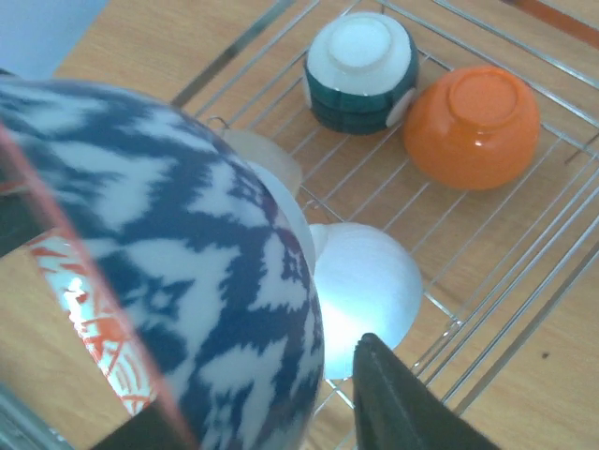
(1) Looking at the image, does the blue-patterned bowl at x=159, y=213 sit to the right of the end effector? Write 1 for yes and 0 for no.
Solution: 0
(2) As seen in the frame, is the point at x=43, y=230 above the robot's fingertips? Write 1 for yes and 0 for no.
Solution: 1
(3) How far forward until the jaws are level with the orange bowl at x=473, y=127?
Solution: Around 22.3 cm
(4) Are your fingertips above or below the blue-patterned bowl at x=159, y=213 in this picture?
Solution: Below
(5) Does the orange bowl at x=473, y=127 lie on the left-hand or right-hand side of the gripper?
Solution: Right
